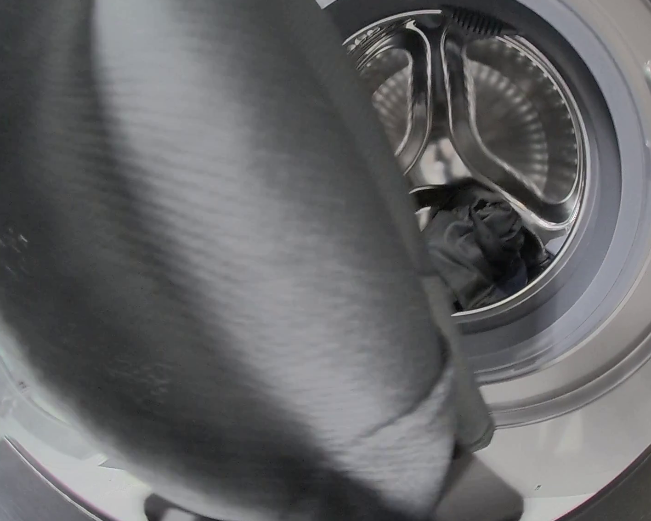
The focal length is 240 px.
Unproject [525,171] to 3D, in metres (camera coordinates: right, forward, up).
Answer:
(0.324, 0.298, 0.142)

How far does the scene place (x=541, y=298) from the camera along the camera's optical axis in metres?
0.166

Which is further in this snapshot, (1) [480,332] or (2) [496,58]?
(2) [496,58]

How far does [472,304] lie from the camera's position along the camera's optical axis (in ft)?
0.808

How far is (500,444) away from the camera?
0.600 feet

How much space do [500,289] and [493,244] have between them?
5.7 cm

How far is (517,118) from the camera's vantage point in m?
0.279

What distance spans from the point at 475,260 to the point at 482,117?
247mm

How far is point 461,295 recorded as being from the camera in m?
0.256

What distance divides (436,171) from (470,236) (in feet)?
0.546

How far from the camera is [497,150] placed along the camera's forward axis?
30.8 centimetres

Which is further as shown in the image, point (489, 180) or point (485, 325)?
point (489, 180)

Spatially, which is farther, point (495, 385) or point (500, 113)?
point (500, 113)

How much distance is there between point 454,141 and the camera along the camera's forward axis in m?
0.330

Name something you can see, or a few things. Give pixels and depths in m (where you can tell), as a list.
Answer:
- drum (484,165): 0.320 m
- garment (190,249)

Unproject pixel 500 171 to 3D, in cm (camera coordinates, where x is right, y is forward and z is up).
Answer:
(27.9, 31.2, 14.1)

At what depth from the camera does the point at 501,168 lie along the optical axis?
0.310 metres

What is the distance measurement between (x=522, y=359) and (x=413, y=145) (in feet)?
1.172
